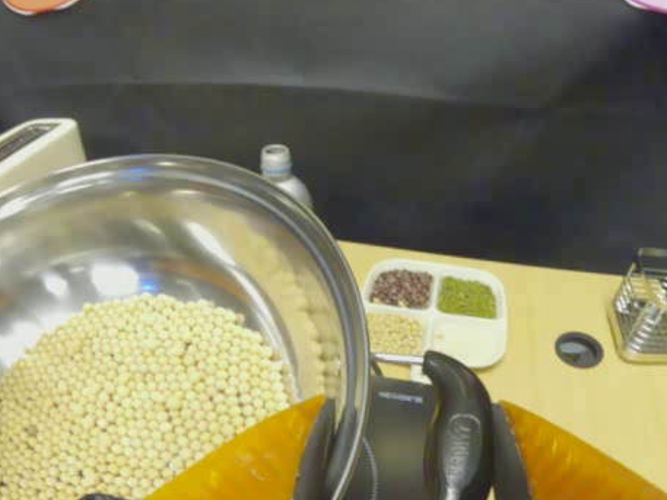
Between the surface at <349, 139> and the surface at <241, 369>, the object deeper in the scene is the surface at <349, 139>.
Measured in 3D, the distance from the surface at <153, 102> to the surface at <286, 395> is 64.7 centimetres.
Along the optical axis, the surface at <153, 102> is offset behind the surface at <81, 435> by 49.1 centimetres.
